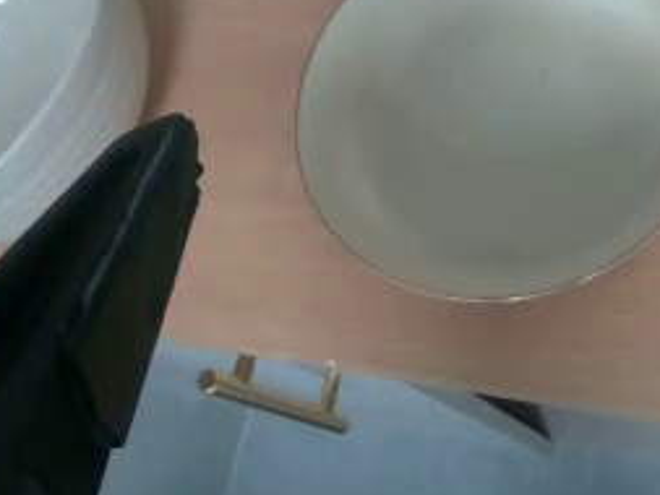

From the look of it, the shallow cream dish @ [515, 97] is 29.7 cm from the camera.
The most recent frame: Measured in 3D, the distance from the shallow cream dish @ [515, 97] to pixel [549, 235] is 5.7 cm.
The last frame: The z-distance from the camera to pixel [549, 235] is 27.1 cm.
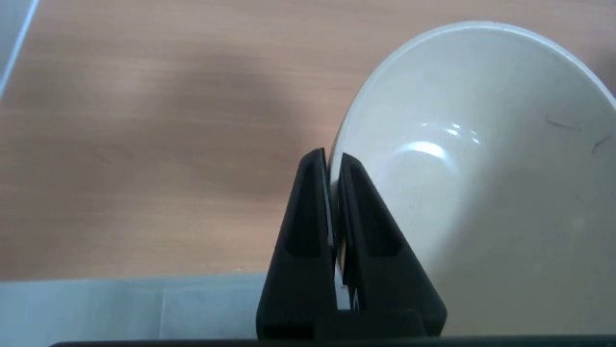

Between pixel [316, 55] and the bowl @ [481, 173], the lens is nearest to the bowl @ [481, 173].
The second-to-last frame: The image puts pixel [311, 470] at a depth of 110.3 cm.
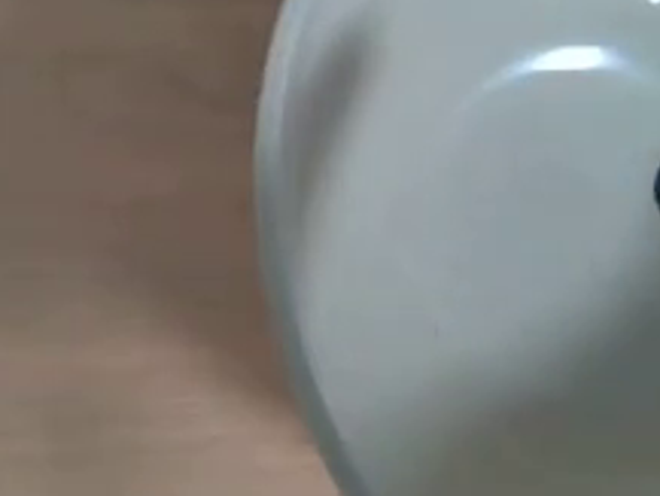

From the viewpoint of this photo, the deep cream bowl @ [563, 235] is 19.7 cm away.
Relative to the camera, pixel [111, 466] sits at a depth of 18.5 cm.
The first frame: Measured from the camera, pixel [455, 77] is 31.0 cm away.
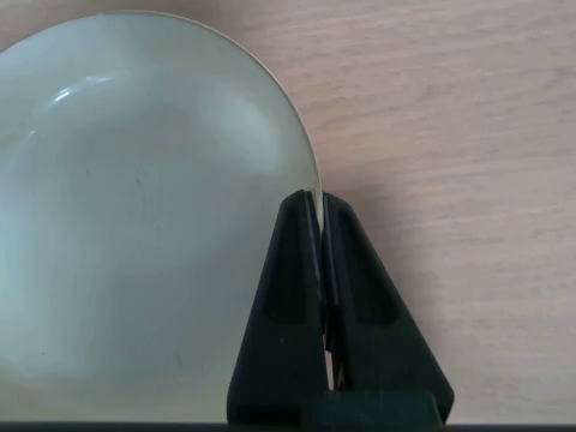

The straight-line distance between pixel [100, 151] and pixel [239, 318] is 8.2 cm.
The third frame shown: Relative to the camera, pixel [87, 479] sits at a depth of 18.4 cm.
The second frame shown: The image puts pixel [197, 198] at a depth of 30.2 cm.
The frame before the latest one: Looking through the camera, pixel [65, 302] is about 18.7 cm away.
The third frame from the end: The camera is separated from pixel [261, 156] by 32.8 cm.
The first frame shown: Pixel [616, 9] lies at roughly 28.3 cm from the camera.
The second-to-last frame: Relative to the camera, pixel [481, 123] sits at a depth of 19.4 cm.
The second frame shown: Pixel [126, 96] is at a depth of 31.6 cm.
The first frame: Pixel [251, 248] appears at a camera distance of 32.0 cm.
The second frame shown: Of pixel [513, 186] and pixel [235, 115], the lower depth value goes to pixel [513, 186].
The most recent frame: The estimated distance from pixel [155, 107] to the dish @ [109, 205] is 4.1 cm.
